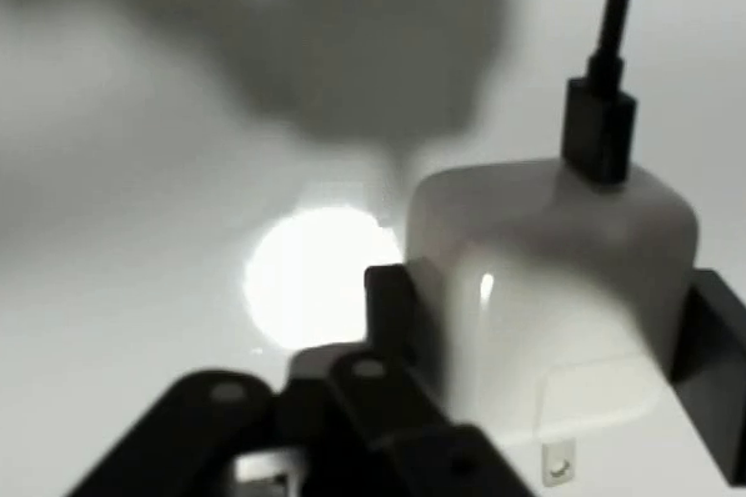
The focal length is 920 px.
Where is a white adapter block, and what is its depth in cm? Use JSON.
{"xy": [546, 259], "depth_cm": 14.6}
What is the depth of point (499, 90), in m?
0.213
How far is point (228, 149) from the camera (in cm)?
20.2
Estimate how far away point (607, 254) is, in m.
0.149
